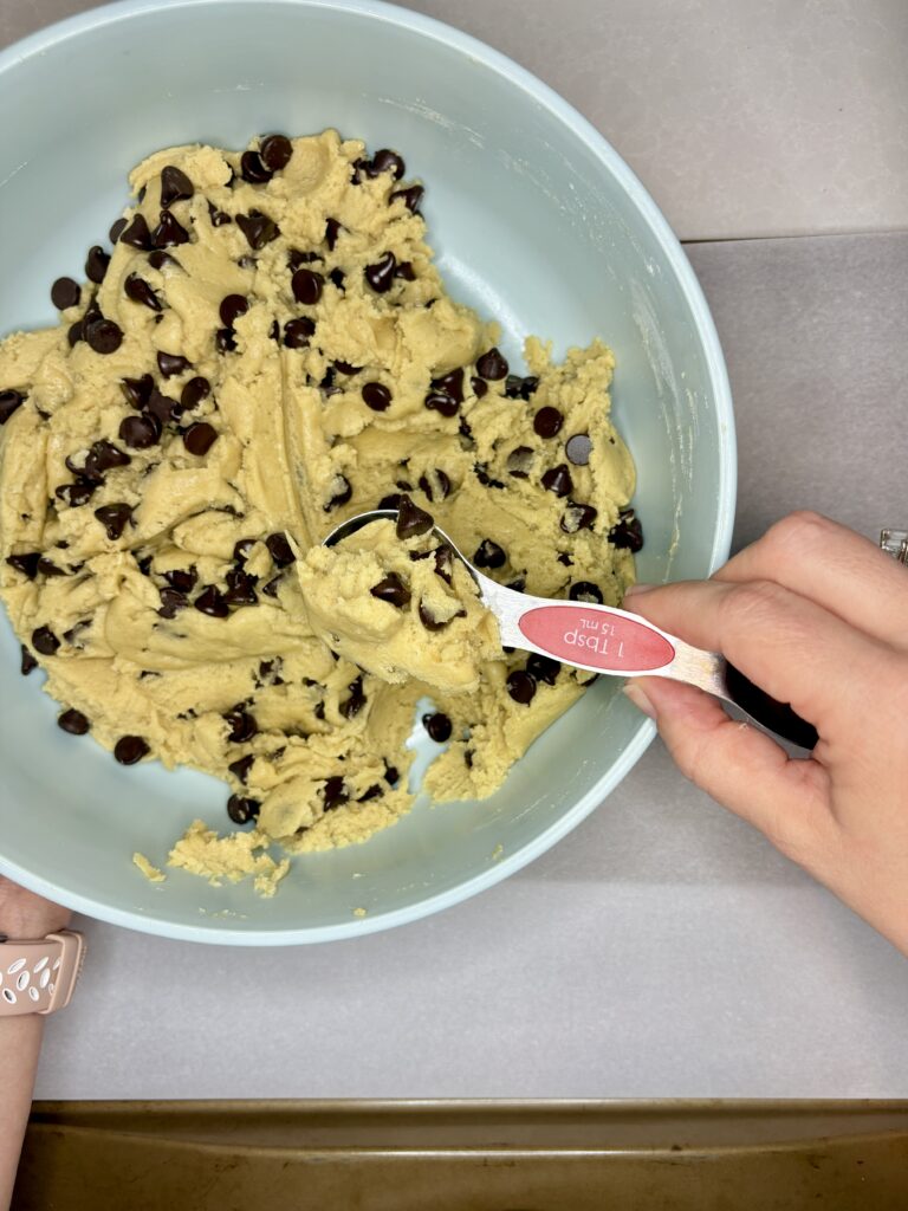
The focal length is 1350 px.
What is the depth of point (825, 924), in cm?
44.0
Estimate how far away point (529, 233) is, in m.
0.42
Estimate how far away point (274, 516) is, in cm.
40.2
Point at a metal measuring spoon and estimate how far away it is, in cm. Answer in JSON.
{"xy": [609, 640], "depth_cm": 35.2}
